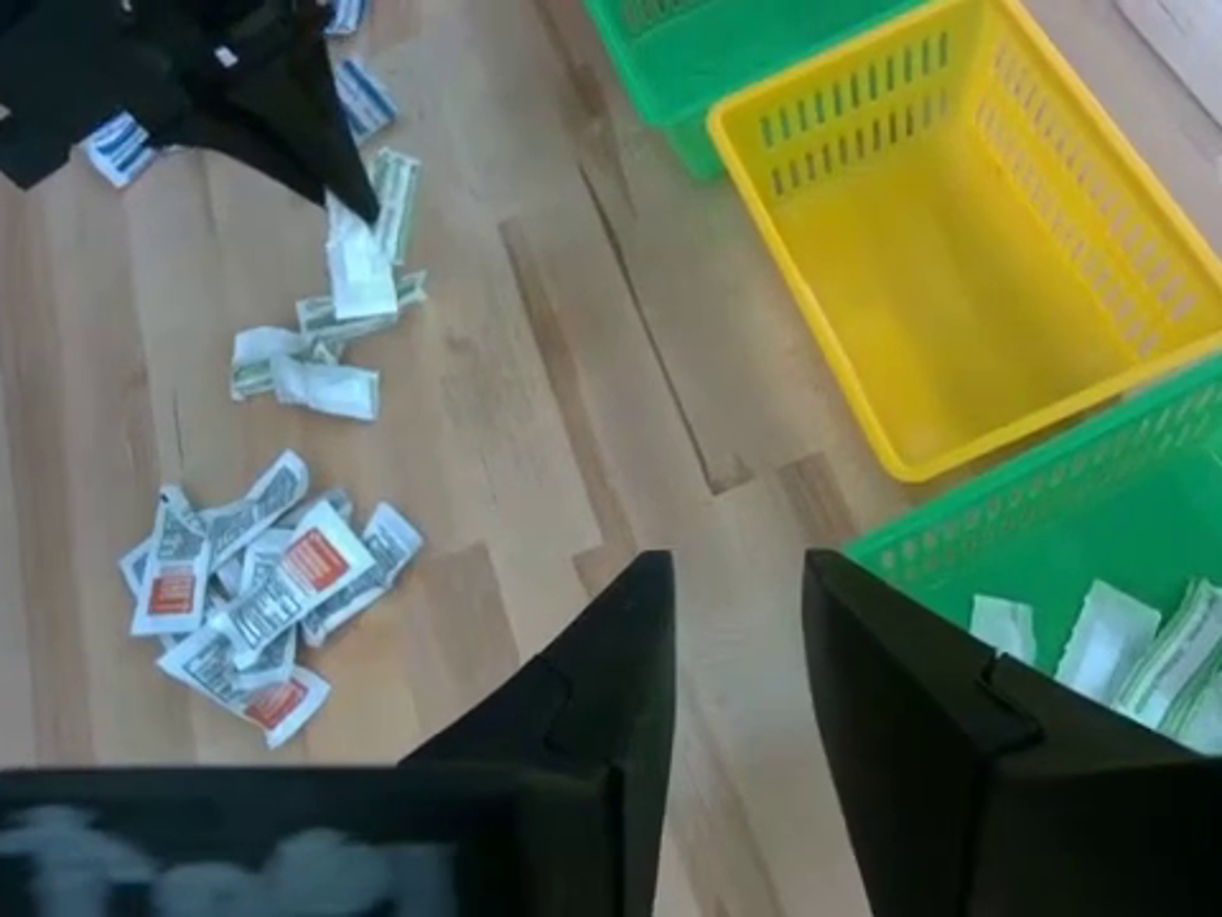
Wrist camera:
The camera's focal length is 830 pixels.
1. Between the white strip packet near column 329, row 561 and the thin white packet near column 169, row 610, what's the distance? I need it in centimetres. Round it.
It's about 7cm.
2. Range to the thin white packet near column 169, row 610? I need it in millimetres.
The camera is 330mm from the thin white packet near column 169, row 610.
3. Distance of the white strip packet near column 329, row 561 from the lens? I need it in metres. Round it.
Around 0.32m.
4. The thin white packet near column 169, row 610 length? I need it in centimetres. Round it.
I make the thin white packet near column 169, row 610 about 5cm.
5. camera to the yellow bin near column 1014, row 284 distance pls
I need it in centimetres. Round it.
I'd estimate 31cm.
